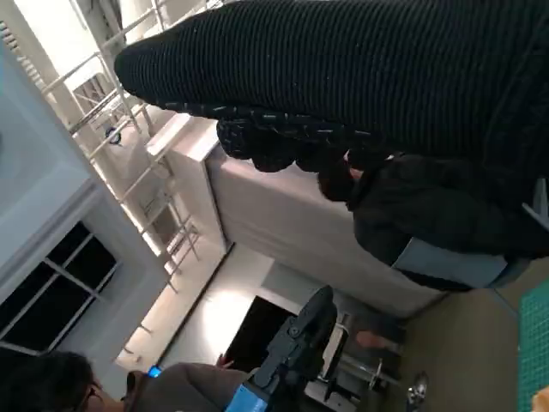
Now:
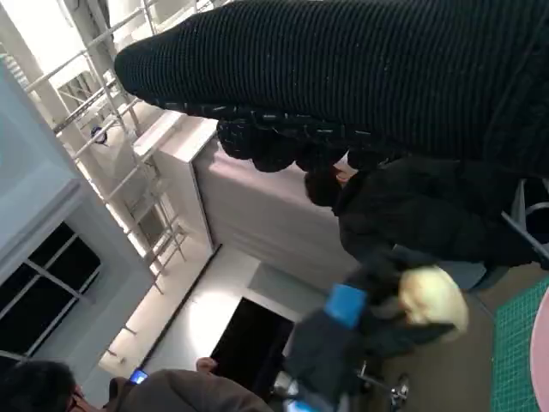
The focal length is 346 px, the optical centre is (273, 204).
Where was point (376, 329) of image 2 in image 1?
moved
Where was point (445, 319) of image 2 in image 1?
moved
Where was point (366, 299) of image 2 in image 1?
moved
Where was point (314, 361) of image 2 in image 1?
moved
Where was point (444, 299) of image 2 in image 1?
moved
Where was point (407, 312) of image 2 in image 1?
moved
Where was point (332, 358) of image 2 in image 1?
moved
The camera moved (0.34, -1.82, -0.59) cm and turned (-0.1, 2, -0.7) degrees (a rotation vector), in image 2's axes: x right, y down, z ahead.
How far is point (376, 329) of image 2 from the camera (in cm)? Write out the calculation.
Match in image 1: it moved, so can't triangulate
Depth ≈ 28.5 cm
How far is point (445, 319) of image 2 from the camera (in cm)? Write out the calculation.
Match in image 1: it moved, so can't triangulate
Depth ≈ 27.8 cm
